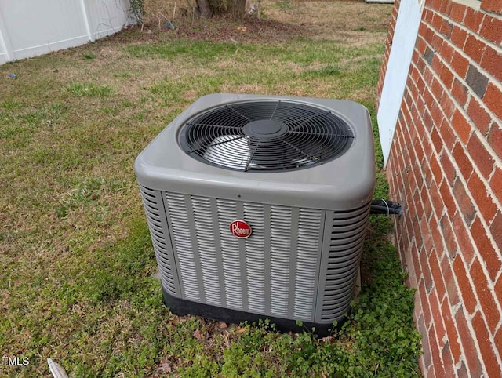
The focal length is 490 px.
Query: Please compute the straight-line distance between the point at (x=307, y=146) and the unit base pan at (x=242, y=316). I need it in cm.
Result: 65.7 cm
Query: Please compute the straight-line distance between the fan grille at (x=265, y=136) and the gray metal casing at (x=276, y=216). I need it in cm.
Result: 33.0 cm
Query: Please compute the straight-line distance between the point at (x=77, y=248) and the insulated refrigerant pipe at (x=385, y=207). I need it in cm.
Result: 137.8 cm
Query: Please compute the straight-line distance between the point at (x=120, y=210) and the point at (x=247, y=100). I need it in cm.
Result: 98.6 cm
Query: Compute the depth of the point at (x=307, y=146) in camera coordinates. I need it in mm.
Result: 1621 mm
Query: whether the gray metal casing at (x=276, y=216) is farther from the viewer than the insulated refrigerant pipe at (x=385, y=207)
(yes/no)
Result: no
